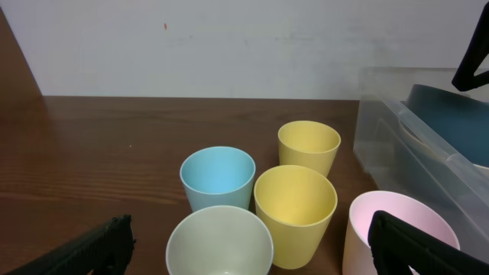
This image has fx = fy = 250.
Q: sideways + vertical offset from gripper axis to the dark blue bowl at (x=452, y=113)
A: Right by 0.314 m and down by 0.058 m.
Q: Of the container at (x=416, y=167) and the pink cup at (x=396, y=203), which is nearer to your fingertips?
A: The pink cup.
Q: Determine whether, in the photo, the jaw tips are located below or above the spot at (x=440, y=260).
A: Above.
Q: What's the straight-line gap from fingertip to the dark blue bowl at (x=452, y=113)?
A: About 0.426 m.
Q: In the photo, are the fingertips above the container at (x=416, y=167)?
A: No.
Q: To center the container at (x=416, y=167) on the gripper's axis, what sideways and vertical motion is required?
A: Right by 0.170 m and down by 0.062 m.
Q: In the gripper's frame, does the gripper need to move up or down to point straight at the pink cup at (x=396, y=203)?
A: Down.
